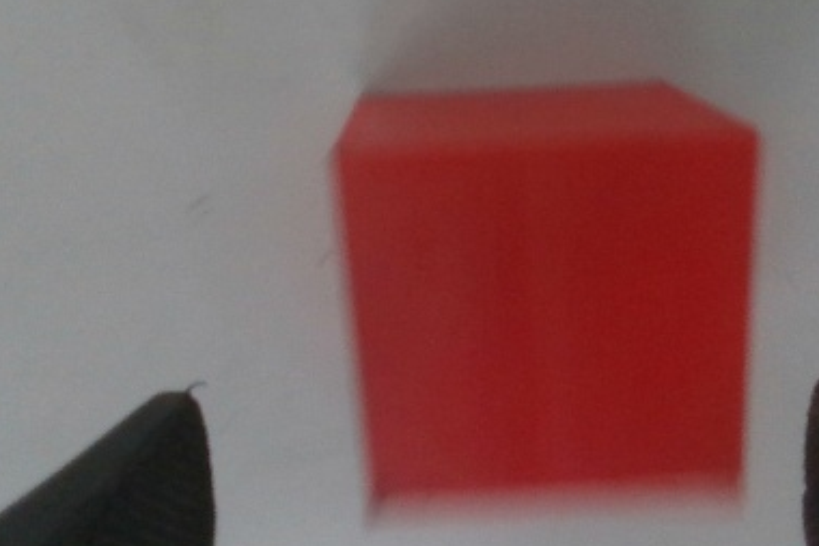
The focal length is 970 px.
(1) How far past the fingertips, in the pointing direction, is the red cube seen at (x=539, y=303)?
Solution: 2.4 centimeters.
